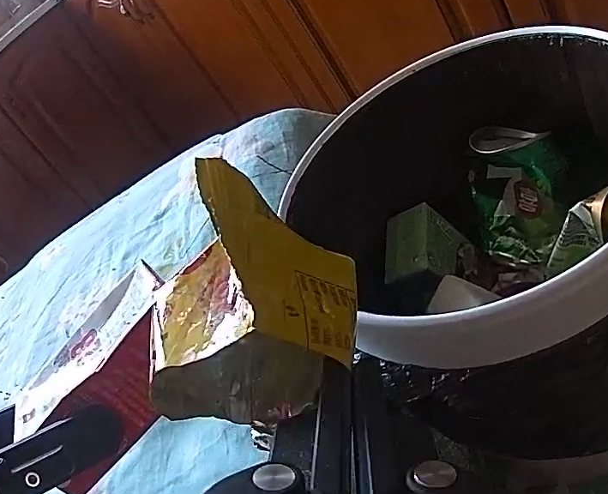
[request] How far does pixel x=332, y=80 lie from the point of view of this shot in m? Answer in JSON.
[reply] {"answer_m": 0.992}
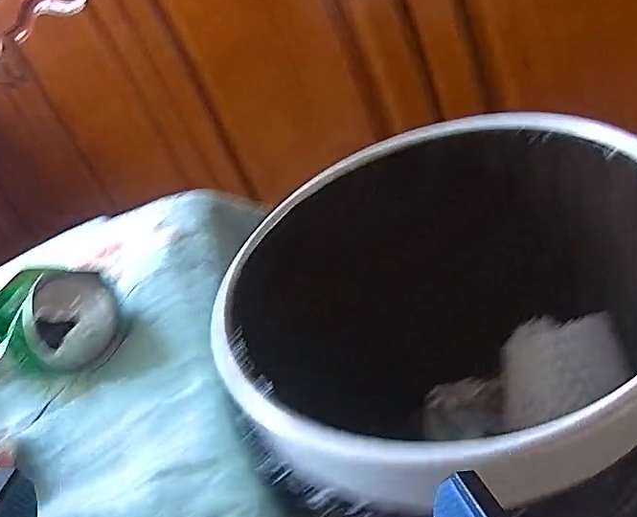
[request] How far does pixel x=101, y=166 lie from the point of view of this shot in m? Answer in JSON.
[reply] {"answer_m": 1.189}
